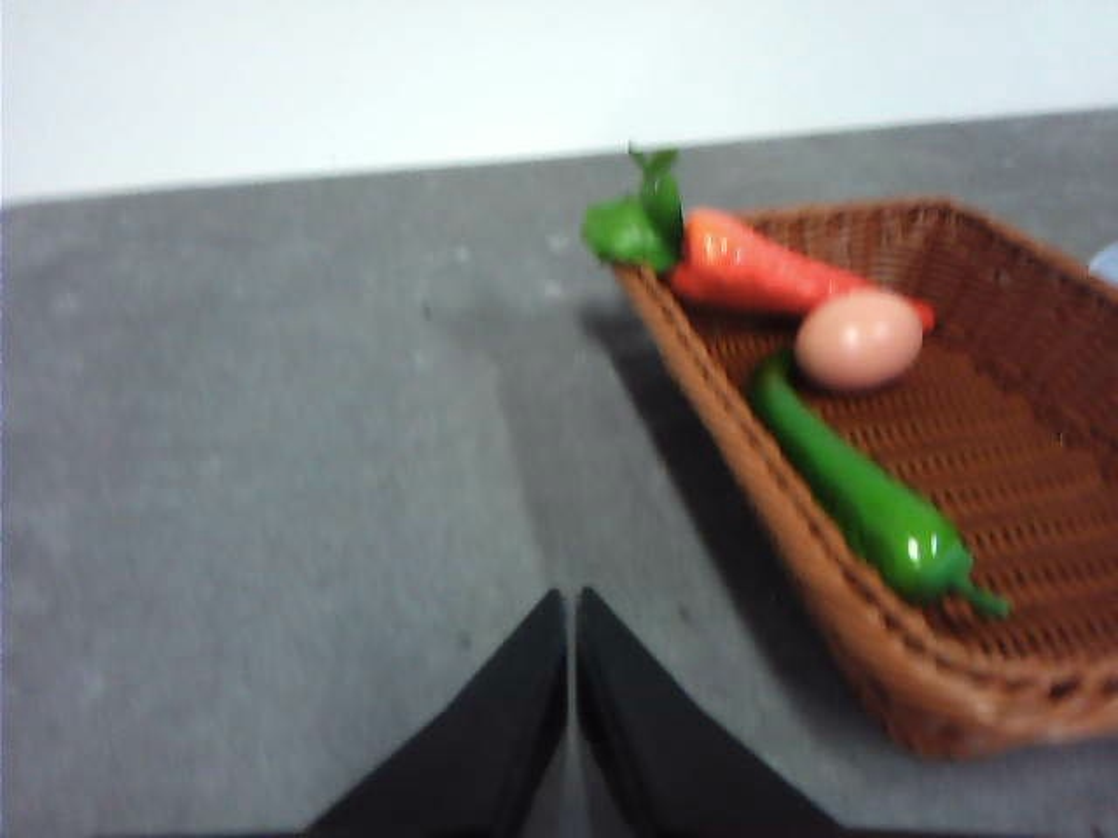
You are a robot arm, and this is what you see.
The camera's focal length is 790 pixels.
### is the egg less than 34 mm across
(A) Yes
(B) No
B

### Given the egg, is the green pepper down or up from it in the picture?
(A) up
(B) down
B

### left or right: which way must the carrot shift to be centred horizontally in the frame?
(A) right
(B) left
B

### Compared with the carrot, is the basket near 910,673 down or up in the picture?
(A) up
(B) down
B

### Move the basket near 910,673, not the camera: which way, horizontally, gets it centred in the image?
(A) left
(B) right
A

